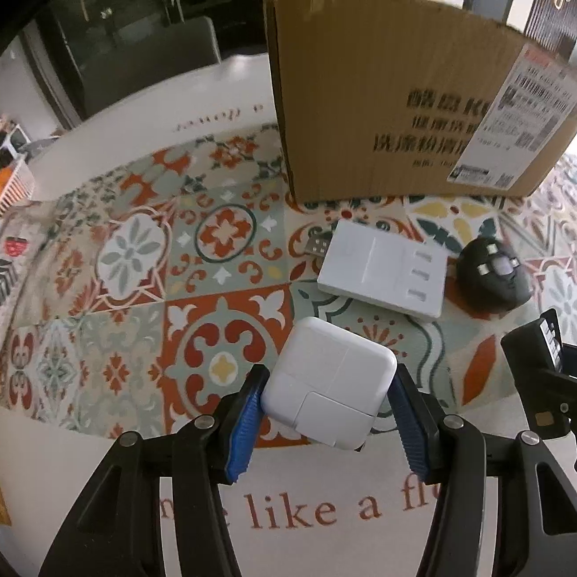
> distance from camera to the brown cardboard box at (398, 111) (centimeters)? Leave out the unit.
12.1
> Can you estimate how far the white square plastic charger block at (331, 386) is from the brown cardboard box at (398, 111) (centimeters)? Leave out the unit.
14.4
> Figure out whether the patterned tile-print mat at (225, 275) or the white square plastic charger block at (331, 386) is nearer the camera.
white square plastic charger block
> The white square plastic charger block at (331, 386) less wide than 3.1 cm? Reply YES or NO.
NO
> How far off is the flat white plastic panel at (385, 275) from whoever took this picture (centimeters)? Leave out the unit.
16.0
